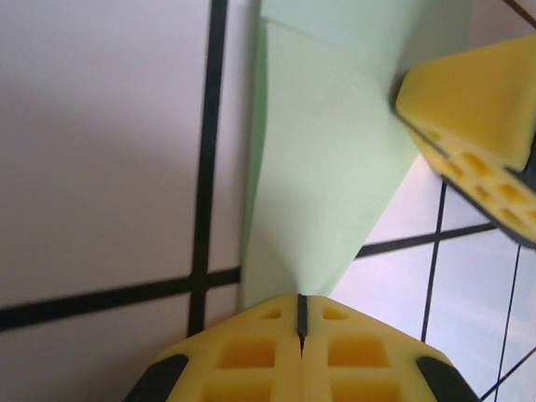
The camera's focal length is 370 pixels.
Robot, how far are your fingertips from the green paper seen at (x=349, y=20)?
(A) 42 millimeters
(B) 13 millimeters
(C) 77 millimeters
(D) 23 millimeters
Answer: C
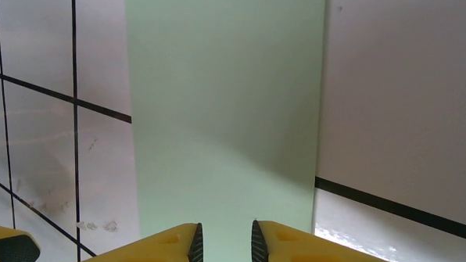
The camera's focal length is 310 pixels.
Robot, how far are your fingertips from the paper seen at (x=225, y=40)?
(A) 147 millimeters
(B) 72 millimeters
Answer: B
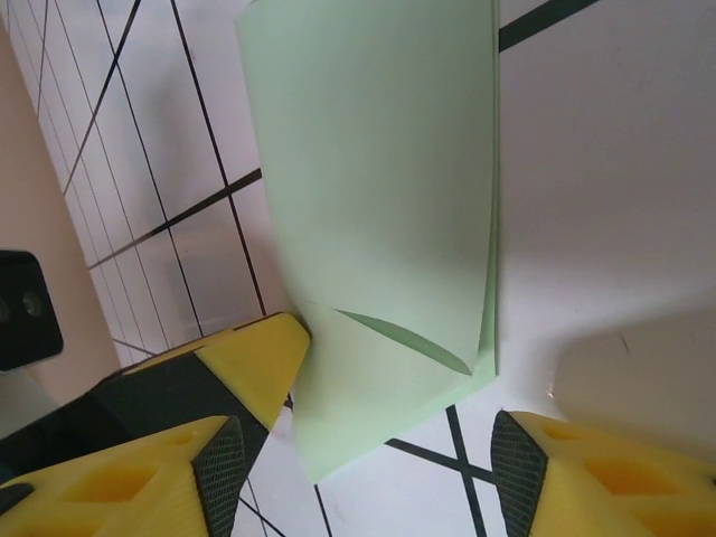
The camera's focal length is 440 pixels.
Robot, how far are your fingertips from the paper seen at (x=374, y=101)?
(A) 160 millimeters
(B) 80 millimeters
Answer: B
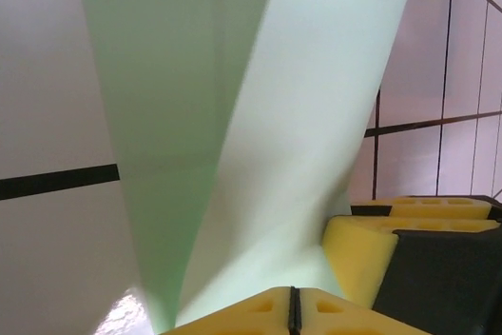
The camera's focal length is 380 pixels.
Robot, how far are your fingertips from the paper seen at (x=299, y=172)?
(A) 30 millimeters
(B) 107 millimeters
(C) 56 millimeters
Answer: C
